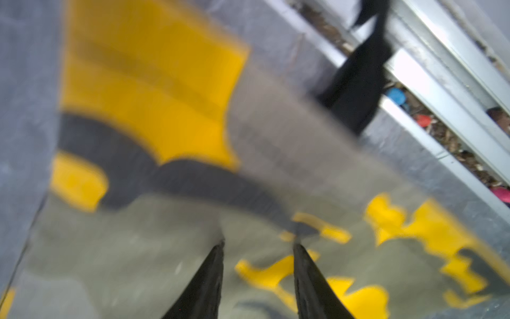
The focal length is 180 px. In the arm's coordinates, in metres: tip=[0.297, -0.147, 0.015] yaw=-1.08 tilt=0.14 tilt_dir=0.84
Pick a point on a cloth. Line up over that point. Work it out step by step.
Cloth: at (199, 155)
Where the gripper would land: (255, 249)
Error right in the picture ≈ -0.026 m
Error up in the picture ≈ 0.051 m
Picture right, in the arm's axes = (cos(yaw), sin(yaw)) = (cos(-1.08), sin(-1.08)) = (0.471, -0.882)
Picture up, in the arm's axes = (-sin(yaw), cos(yaw)) = (0.882, 0.471)
Move = error right × picture right + error up × picture up = -0.026 × (0.471, -0.882) + 0.051 × (0.882, 0.471) = (0.033, 0.047) m
New position = tip + move = (0.297, -0.147) + (0.033, 0.047) = (0.330, -0.100) m
Length of the move = √(0.033² + 0.047²) = 0.057 m
Lined up before the move (within 0.02 m)? 0.057 ≥ 0.02, so no
